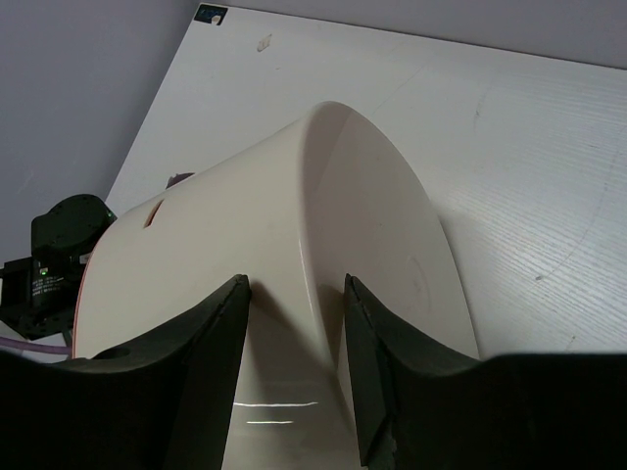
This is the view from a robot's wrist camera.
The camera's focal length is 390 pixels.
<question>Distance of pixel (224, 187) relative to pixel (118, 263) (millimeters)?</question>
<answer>About 81 mm.</answer>
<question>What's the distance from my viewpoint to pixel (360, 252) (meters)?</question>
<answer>About 0.167 m.</answer>
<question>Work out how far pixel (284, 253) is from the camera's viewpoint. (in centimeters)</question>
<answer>About 14.4 cm.</answer>
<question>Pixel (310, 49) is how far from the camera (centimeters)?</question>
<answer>About 52.7 cm.</answer>
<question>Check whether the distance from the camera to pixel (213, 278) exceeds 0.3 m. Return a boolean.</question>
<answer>False</answer>
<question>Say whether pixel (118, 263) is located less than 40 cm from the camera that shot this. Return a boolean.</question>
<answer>True</answer>
